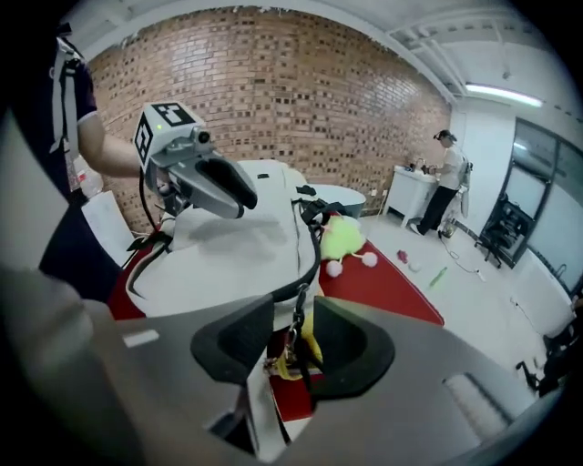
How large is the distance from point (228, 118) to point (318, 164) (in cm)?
97.5

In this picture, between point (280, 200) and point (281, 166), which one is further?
point (281, 166)

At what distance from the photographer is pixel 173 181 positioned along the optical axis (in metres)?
0.126

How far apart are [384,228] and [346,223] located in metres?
1.876

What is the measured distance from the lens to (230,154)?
3.573ft

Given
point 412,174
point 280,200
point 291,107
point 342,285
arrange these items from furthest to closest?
point 412,174 > point 291,107 > point 280,200 > point 342,285

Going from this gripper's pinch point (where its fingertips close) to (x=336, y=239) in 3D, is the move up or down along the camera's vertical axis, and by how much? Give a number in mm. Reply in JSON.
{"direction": "up", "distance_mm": 32}

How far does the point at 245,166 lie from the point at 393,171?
2.194m

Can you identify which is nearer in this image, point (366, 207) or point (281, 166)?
point (281, 166)

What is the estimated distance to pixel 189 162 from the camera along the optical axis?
0.138m

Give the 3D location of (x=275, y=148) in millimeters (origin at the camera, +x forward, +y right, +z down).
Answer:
(1181, -181, -756)

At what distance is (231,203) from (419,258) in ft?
6.358

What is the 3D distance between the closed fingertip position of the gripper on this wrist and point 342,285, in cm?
15.6

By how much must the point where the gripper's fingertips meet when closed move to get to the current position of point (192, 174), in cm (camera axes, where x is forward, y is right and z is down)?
(2.3, -11.0, -11.5)

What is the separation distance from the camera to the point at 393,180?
175.8 centimetres

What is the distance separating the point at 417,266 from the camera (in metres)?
1.082

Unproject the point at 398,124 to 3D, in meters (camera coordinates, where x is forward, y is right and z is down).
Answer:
(1.296, 1.386, -1.399)

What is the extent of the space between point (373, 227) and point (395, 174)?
894 millimetres

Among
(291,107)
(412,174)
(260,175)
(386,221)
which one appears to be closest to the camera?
(260,175)

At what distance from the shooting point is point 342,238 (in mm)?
255

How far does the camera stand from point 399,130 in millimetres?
1350

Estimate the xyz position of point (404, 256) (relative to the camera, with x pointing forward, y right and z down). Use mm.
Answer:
(1254, 1209, 303)

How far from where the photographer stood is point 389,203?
6.328ft

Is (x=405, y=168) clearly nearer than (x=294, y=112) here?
No

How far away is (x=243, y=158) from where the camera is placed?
1151 mm

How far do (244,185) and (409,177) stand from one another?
221.8 cm

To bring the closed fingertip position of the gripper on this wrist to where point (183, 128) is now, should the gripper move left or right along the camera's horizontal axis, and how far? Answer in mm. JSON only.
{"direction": "left", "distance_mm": 137}
